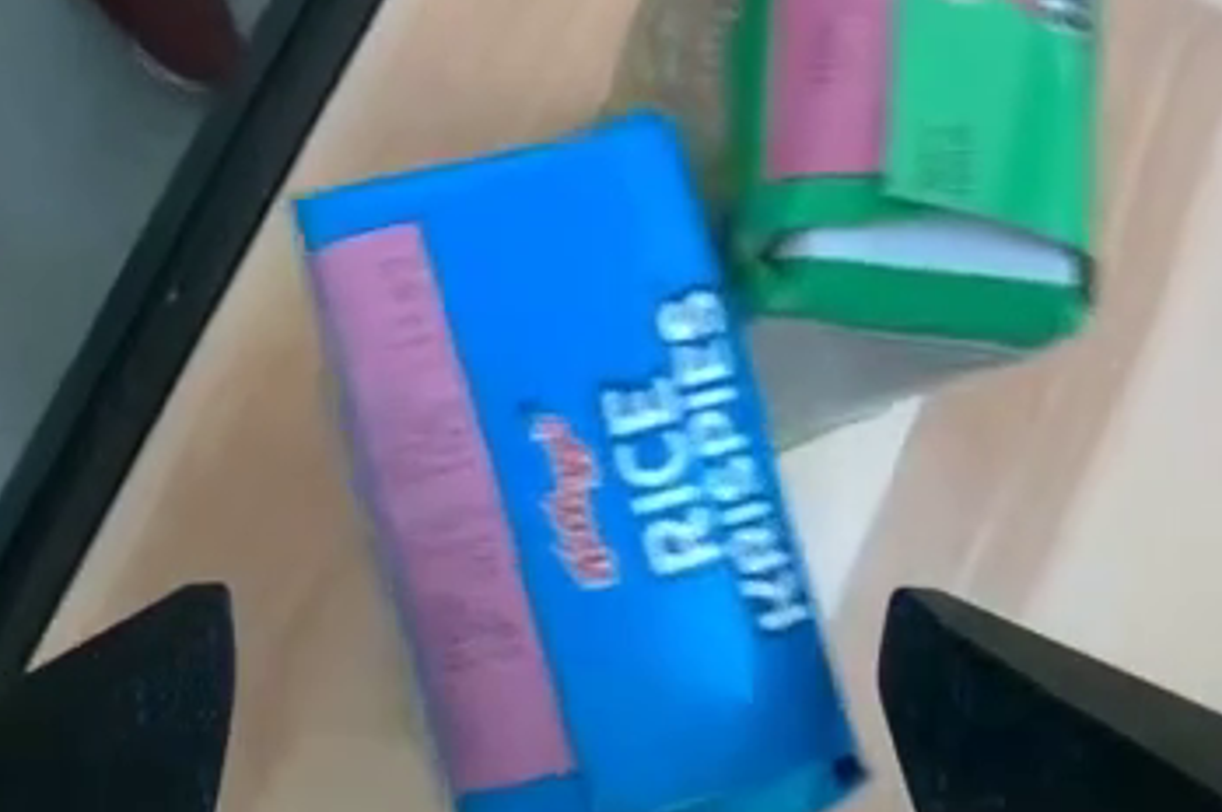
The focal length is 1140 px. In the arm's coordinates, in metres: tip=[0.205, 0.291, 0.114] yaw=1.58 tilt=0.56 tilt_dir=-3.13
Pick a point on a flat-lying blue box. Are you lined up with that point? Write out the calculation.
Flat-lying blue box: at (586, 509)
Spot straight below the gripper: (563, 633)
Error right in the picture: about 0.002 m
Error up in the picture: about 0.012 m
Picture right, in the arm's axes = (cos(yaw), sin(yaw)) = (cos(1.58), sin(1.58)) = (-0.009, 1.000)
Picture up, in the arm's axes = (-sin(yaw), cos(yaw)) = (-1.000, -0.009)
Move = error right * picture right + error up * picture up = 0.002 * (-0.009, 1.000) + 0.012 * (-1.000, -0.009) = (-0.012, 0.002) m
Target = tip + move = (0.205, 0.291) + (-0.012, 0.002) = (0.193, 0.293) m
Length of the move = sqrt((-0.012)^2 + 0.002^2) = 0.012 m
Lined up (within 0.02 m)? 0.012 < 0.02, so yes
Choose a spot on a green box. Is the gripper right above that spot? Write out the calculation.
Green box: at (919, 57)
Spot straight below the gripper: (563, 633)
Error right in the picture: about 0.036 m
Error up in the picture: about 0.057 m
Picture right, in the arm's axes = (cos(yaw), sin(yaw)) = (cos(1.58), sin(1.58)) = (-0.009, 1.000)
Picture up, in the arm's axes = (-sin(yaw), cos(yaw)) = (-1.000, -0.009)
Move = error right * picture right + error up * picture up = 0.036 * (-0.009, 1.000) + 0.057 * (-1.000, -0.009) = (-0.057, 0.035) m
Target = tip + move = (0.205, 0.291) + (-0.057, 0.035) = (0.148, 0.326) m
Length of the move = sqrt((-0.057)^2 + 0.035^2) = 0.067 m
Lined up (within 0.02 m)? 0.067 >= 0.02, so no
